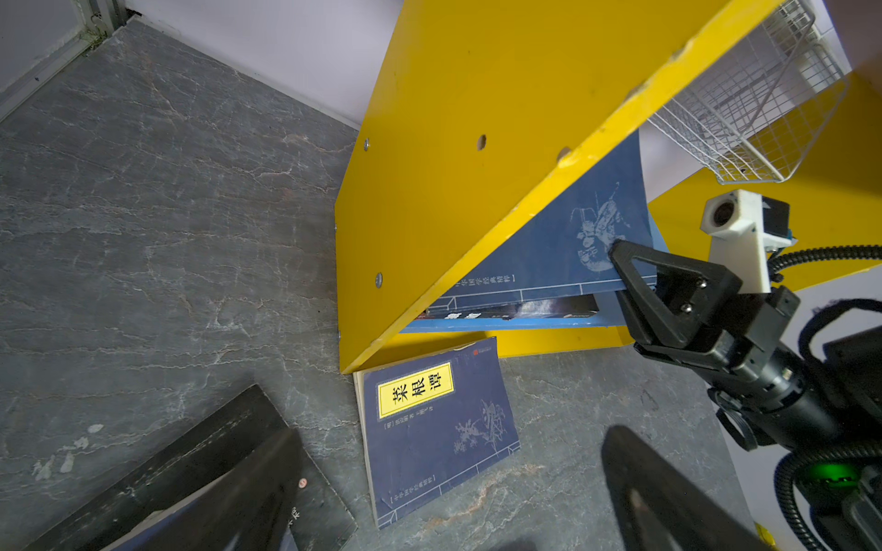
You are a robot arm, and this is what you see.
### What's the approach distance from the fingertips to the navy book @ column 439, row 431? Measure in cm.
16.2 cm

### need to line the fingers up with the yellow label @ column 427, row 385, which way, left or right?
left

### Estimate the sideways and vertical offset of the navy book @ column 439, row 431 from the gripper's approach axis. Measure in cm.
0.5 cm left; 20.3 cm down

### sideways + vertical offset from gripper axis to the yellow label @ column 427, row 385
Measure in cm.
1.7 cm left; 16.3 cm down

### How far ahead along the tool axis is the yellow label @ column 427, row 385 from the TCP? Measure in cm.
18.5 cm

